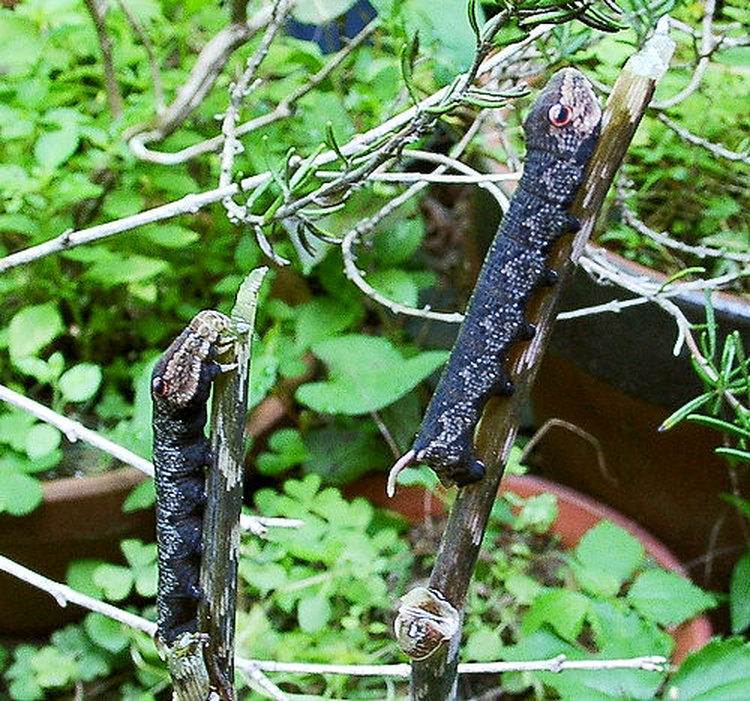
Input: Determine whether the terracotta pot at (563,526) or the black caterpillar on stem at (509,278) is closer to the camera.
Output: the black caterpillar on stem
Input: Let me check the distance from the black caterpillar on stem at (509,278) to the dried branch at (225,493). Give it in inches.
Output: 2.5in
Input: Could you work out the distance between the spot at pixel (612,464) and the terracotta pot at (563,526)? Give it in inches.
Output: 1.1in
